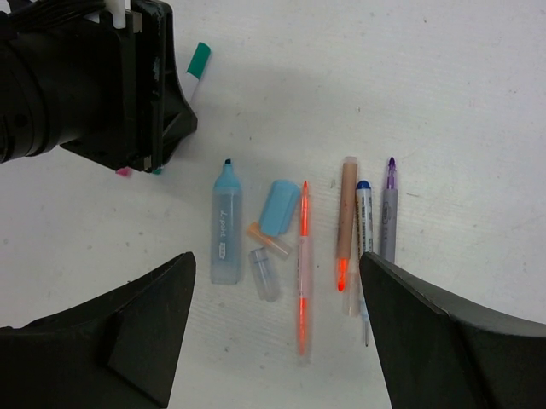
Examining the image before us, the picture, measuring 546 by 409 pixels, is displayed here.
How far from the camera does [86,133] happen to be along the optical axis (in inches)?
7.24

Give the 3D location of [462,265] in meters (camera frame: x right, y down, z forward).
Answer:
(0.141, 0.043, 0.256)

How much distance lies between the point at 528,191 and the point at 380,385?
0.187m

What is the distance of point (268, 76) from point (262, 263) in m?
0.161

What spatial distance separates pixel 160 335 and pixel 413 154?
234 millimetres

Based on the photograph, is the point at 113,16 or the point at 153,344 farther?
the point at 113,16

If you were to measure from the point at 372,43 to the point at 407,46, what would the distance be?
0.095 feet

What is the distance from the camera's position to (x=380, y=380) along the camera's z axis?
10.06 inches

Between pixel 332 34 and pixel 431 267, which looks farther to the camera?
pixel 332 34

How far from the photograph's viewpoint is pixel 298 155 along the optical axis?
28.0 cm

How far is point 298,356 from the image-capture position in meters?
0.265

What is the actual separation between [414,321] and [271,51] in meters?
0.265

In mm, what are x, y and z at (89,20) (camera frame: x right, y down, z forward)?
(-96, -95, 166)

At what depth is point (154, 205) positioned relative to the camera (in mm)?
293

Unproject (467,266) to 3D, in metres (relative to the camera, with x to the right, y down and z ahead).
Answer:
(0.144, 0.043, 0.255)

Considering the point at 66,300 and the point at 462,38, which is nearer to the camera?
the point at 462,38

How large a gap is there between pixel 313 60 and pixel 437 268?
7.85 inches

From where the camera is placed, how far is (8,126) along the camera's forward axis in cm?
13.9

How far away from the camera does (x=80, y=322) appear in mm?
75

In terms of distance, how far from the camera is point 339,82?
28.2 cm

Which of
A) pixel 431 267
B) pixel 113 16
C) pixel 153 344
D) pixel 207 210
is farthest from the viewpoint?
pixel 207 210

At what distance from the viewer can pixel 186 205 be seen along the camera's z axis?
11.37 inches

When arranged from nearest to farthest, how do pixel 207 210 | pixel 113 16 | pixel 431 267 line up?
pixel 113 16
pixel 431 267
pixel 207 210
